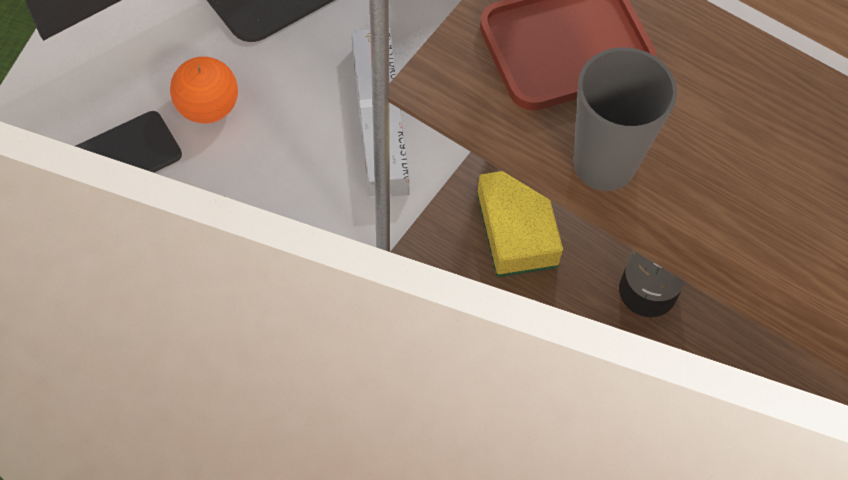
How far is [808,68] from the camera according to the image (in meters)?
1.000

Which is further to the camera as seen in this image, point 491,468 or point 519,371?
point 491,468

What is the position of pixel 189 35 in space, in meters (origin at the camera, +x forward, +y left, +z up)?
(1.381, 0.266, 0.232)

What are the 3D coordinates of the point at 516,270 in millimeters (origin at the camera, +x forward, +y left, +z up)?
(1237, -94, -31)

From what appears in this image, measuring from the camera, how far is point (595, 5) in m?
1.021

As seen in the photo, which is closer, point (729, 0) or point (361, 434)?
point (361, 434)

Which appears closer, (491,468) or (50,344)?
(491,468)

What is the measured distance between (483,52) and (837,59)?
574 mm

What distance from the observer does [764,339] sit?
4.002ft

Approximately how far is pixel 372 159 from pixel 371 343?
1.750 feet

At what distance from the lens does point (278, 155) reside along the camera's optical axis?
1312 mm

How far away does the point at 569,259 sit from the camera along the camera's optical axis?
1.256 metres

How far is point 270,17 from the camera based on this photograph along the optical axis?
1383mm

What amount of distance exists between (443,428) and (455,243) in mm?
431

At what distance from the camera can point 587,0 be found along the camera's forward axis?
1023 mm

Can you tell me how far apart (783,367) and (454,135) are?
462 mm

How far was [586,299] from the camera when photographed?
4.053ft
